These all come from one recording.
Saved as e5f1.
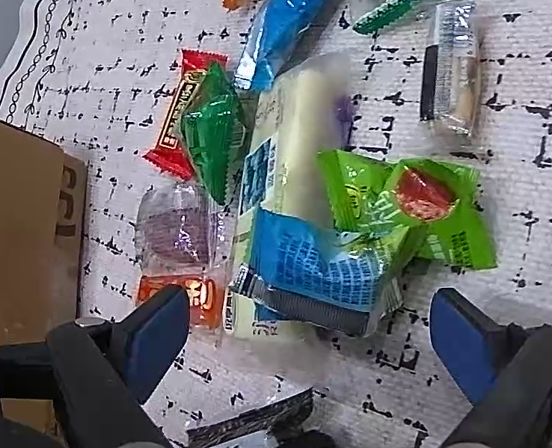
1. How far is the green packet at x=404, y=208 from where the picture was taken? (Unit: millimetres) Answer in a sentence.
The distance from the camera to the green packet at x=404, y=208 comes out to 173 mm.
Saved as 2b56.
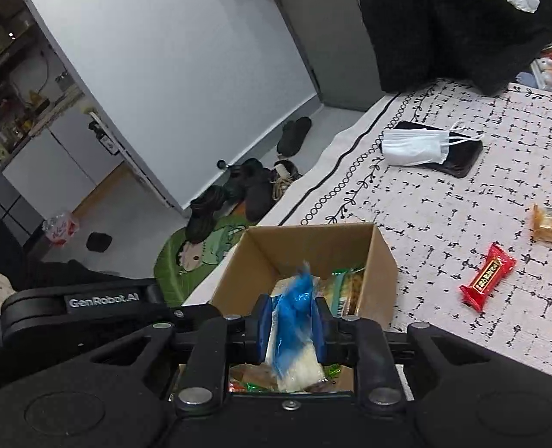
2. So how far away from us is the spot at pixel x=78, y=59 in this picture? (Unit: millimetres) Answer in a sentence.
The camera sees the spot at pixel x=78, y=59 at a depth of 904 mm.
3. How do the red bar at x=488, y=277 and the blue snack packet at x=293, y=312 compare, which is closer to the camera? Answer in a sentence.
Of the red bar at x=488, y=277 and the blue snack packet at x=293, y=312, the shallower in depth is the blue snack packet.
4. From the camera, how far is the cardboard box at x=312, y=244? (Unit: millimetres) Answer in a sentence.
Looking through the camera, the cardboard box at x=312, y=244 is about 329 mm away.
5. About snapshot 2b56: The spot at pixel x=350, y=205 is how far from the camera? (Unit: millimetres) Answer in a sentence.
The camera sees the spot at pixel x=350, y=205 at a depth of 434 mm.
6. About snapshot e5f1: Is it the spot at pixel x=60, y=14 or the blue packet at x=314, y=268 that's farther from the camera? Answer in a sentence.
Of the pair the spot at pixel x=60, y=14 and the blue packet at x=314, y=268, the one farther out is the spot at pixel x=60, y=14.
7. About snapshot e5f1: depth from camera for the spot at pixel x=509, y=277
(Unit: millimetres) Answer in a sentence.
The range from the camera to the spot at pixel x=509, y=277 is 170 mm.
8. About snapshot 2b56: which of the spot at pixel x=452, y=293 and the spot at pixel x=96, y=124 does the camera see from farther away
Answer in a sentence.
Of the spot at pixel x=452, y=293 and the spot at pixel x=96, y=124, the more distant from the viewpoint is the spot at pixel x=96, y=124.
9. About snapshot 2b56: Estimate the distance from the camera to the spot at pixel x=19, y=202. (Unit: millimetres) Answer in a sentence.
The spot at pixel x=19, y=202 lies at roughly 1966 mm from the camera.
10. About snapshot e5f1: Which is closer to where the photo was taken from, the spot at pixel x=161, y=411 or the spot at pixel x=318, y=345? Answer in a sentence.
Looking at the spot at pixel x=161, y=411 and the spot at pixel x=318, y=345, the camera sits closer to the spot at pixel x=318, y=345.
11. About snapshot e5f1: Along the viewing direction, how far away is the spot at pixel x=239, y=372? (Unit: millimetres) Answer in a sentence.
Relative to the camera, the spot at pixel x=239, y=372 sits at a depth of 238 mm.
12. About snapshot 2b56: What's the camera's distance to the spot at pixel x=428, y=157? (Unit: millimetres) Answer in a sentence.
Relative to the camera, the spot at pixel x=428, y=157 sits at a depth of 391 mm.
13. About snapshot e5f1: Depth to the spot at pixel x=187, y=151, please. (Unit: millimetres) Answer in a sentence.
The distance from the camera to the spot at pixel x=187, y=151 comes out to 270 mm.
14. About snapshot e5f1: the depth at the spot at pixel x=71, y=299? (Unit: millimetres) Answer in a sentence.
As far as I can tell, the spot at pixel x=71, y=299 is 323 mm from the camera.
